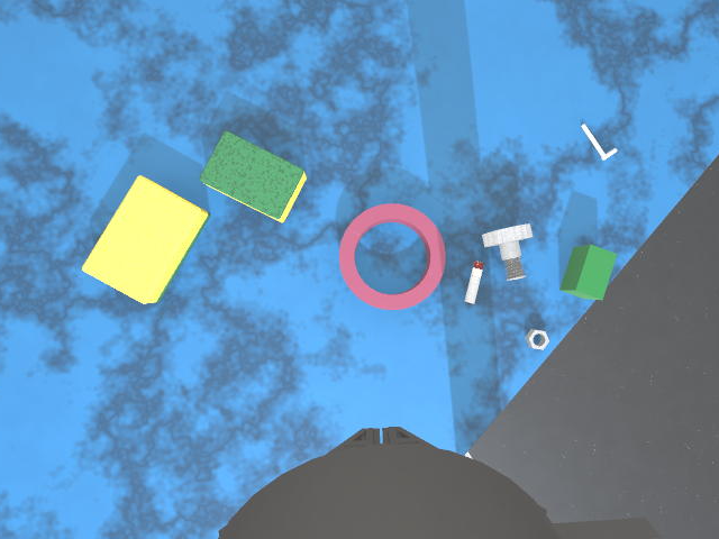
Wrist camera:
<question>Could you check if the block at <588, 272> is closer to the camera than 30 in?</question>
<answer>yes</answer>
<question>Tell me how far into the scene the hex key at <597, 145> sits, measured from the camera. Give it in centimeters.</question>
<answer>It's about 43.4 cm away.</answer>
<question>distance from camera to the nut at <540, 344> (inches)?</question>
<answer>I'd estimate 16.8 in.</answer>
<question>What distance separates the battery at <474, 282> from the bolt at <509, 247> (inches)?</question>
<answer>approx 2.0 in</answer>
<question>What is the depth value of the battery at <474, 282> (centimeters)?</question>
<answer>It's roughly 42.4 cm from the lens.</answer>
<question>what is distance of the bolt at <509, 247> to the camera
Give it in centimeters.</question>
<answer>It's roughly 40.3 cm from the lens.</answer>
